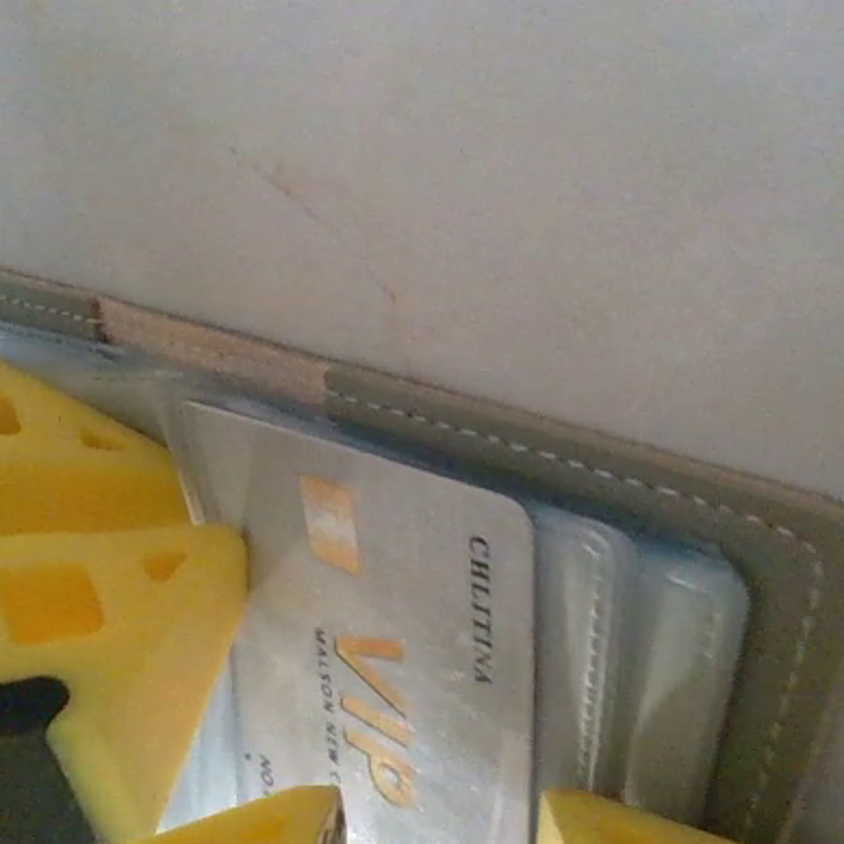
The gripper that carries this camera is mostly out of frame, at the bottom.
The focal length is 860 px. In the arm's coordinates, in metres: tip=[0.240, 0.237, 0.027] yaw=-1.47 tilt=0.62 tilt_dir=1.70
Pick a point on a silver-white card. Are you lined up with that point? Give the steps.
Silver-white card: at (413, 651)
Going straight down, the gripper lands at: (491, 772)
Error right in the picture ≈ -0.011 m
Error up in the picture ≈ 0.012 m
Picture right, in the arm's axes = (cos(yaw), sin(yaw)) = (cos(-1.47), sin(-1.47)) = (0.101, -0.995)
Picture up, in the arm's axes = (-sin(yaw), cos(yaw)) = (0.995, 0.101)
Move = error right * picture right + error up * picture up = -0.011 * (0.101, -0.995) + 0.012 * (0.995, 0.101) = (0.011, 0.012) m
New position = tip + move = (0.240, 0.237) + (0.011, 0.012) = (0.251, 0.249) m
Length of the move = sqrt(0.011^2 + 0.012^2) = 0.016 m
Lined up (within 0.02 m)? 0.016 < 0.02, so yes
